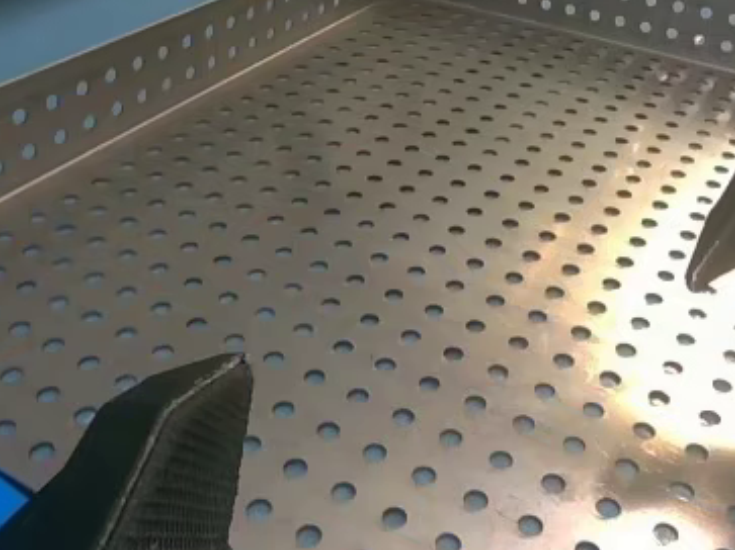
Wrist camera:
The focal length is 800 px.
between the point at (296, 203) and the point at (578, 79) which is further from camera
point at (578, 79)
How far is the point at (266, 453) from me, looking through this camera (mm)? Digits only.
205
Roughly how far is the point at (296, 203) from the point at (266, 453) in the actual scene (mm)? Digits only.
124
please estimate depth for the point at (699, 447)
(in mm) Digits only.
206
which is nearer, the point at (703, 27) or the point at (84, 478)
point at (84, 478)
What distance is the point at (497, 178) from the camera at (mm)? Digits only.
318
What distance separates the point at (578, 79) from the point at (703, 27) (mm)? Digits only.
78
